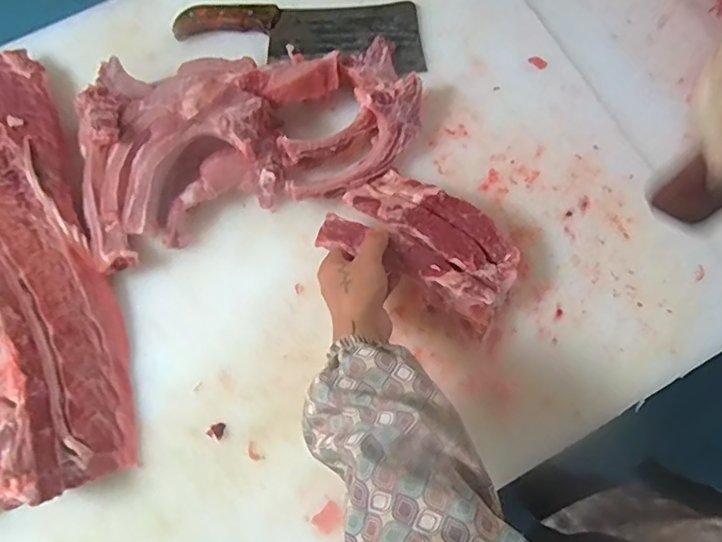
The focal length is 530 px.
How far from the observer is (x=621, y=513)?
615 mm

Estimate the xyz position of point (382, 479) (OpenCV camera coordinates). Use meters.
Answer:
(0.014, 0.135, 0.345)

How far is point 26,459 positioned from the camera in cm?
52.1

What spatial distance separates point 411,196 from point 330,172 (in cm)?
12.3

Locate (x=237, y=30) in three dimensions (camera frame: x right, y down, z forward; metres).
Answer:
(-0.164, -0.322, 0.726)

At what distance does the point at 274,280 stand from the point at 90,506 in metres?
0.31

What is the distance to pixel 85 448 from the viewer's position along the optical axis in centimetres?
56.2

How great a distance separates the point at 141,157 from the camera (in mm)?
610

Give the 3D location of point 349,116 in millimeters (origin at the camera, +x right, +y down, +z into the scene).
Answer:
(-14, -203, 708)

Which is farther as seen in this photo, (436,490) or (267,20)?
(267,20)

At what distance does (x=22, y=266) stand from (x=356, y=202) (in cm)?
36.7

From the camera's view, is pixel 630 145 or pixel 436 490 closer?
pixel 436 490

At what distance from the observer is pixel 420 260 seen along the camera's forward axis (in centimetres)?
55.6

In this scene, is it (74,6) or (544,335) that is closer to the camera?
(544,335)

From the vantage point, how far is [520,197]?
660mm

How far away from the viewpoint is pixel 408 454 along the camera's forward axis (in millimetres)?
372

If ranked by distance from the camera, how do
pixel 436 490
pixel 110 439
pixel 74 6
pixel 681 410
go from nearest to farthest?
pixel 436 490 < pixel 110 439 < pixel 681 410 < pixel 74 6

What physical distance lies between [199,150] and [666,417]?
1018 mm

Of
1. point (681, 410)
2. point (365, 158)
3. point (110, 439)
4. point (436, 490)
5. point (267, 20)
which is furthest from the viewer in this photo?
point (681, 410)

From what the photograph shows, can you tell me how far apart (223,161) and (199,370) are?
24.4 centimetres

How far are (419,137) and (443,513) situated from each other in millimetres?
481

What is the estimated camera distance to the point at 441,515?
32.7 centimetres

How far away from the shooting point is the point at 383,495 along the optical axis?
0.34 m
